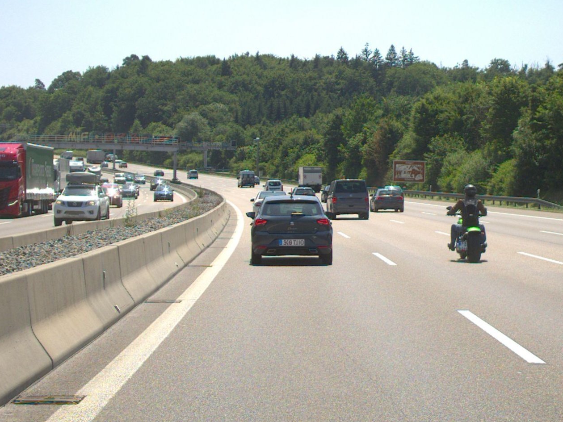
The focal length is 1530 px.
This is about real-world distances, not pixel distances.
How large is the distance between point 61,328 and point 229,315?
526cm

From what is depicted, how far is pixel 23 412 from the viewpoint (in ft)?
35.0

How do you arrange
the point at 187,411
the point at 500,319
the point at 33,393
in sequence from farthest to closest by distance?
the point at 500,319
the point at 33,393
the point at 187,411

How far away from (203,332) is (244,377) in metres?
4.19

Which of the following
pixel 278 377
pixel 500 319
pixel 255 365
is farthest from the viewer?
pixel 500 319

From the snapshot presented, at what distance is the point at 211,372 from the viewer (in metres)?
13.1

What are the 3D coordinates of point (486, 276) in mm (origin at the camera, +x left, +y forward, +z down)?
(-3614, 26871, 1148)

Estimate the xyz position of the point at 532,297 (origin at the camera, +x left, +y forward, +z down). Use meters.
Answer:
(-3.64, 22.15, 1.25)

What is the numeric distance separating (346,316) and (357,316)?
0.13 meters

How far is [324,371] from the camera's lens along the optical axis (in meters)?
13.2

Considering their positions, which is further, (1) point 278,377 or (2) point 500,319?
(2) point 500,319

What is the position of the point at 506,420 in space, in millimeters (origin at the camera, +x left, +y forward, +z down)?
(-1517, 10311, 1410)

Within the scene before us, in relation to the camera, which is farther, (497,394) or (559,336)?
(559,336)

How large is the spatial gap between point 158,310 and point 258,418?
953 cm

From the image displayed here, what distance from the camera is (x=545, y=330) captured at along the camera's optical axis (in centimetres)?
1679

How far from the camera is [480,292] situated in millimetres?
23032

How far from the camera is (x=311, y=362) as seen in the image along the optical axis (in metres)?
13.9

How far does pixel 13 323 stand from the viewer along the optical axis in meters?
11.9

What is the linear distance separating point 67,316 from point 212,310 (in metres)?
5.58

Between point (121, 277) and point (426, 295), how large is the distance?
555 centimetres

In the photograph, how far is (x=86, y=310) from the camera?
15.4 metres

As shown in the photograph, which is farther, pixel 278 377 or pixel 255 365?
pixel 255 365

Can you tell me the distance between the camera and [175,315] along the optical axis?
745 inches
